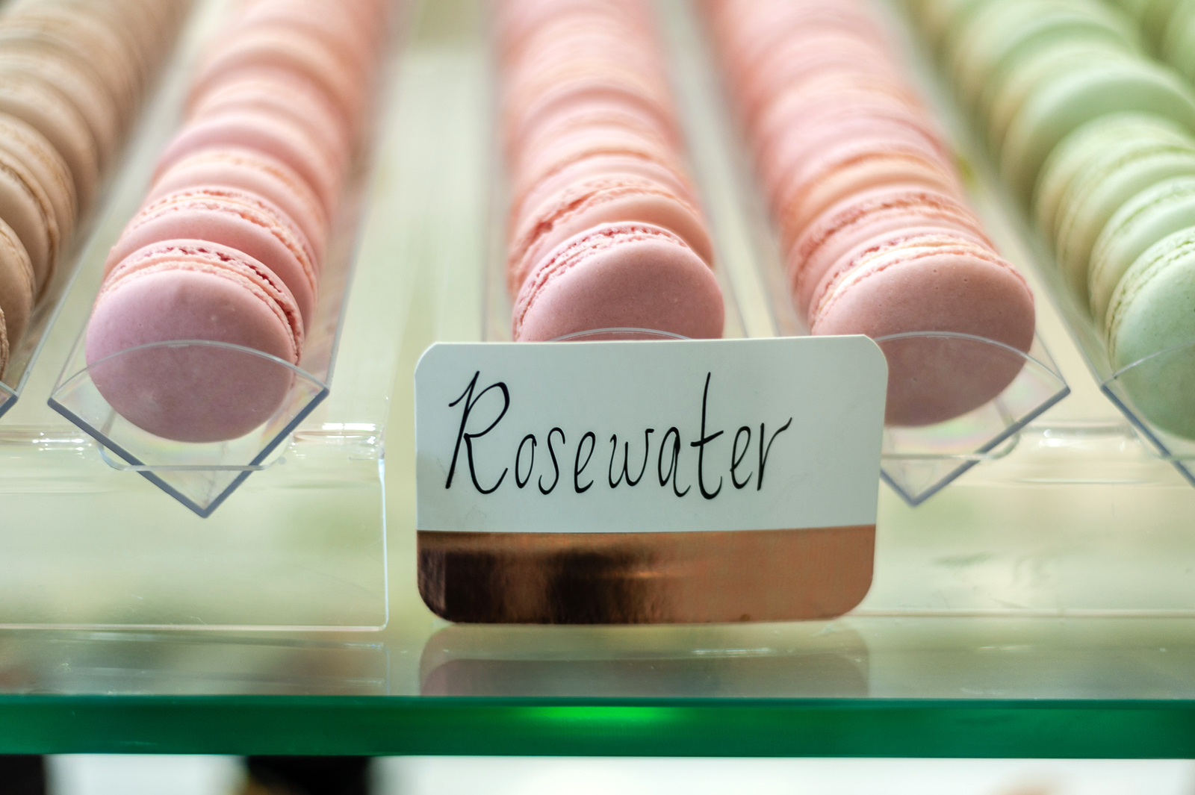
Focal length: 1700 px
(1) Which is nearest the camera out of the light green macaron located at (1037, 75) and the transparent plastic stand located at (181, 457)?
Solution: transparent plastic stand
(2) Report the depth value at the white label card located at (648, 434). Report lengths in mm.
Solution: 310
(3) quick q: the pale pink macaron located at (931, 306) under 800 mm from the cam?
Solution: yes
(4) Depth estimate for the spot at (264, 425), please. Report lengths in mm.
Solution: 319
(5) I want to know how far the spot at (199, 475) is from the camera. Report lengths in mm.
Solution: 319
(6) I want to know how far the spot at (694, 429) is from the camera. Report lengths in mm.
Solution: 311
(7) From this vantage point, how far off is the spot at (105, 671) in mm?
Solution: 314
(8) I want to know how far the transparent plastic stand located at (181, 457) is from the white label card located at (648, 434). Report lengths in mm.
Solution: 88
